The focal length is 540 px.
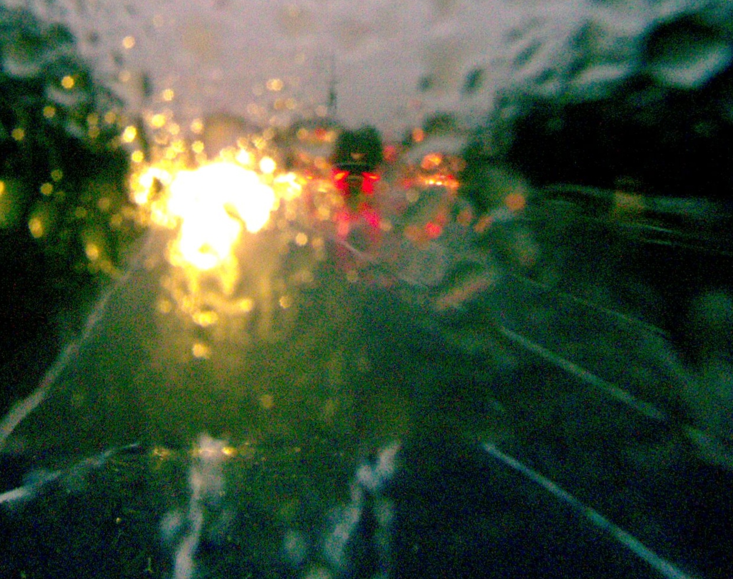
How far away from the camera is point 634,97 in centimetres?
2353

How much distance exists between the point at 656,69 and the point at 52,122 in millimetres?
32468

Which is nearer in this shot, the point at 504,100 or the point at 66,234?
the point at 66,234

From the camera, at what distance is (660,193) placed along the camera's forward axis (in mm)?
21728

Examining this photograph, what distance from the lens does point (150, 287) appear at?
7.30 meters

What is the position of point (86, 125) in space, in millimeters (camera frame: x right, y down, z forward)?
(-16811, -9468, 28415)

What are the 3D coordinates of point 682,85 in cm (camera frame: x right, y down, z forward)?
(1086, -747, 2207)

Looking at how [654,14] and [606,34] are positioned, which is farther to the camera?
[606,34]

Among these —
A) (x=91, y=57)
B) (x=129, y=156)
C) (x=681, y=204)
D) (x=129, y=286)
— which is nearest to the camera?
(x=129, y=286)

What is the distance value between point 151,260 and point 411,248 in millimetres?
5001

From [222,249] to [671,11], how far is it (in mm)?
21199

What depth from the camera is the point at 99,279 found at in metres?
7.91

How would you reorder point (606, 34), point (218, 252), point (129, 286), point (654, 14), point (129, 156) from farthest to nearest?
point (129, 156)
point (606, 34)
point (654, 14)
point (218, 252)
point (129, 286)

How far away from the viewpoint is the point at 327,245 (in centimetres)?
1143

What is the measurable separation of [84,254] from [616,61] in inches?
1009

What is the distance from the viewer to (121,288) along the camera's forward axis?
23.7ft

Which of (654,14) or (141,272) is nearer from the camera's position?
(141,272)

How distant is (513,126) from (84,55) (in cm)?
4092

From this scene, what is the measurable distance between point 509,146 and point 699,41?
19344mm

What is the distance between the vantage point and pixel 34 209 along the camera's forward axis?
18.5 m

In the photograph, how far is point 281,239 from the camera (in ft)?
39.2

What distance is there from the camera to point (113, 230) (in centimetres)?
1360

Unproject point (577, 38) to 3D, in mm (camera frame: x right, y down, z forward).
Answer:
(9912, -12300, 28159)
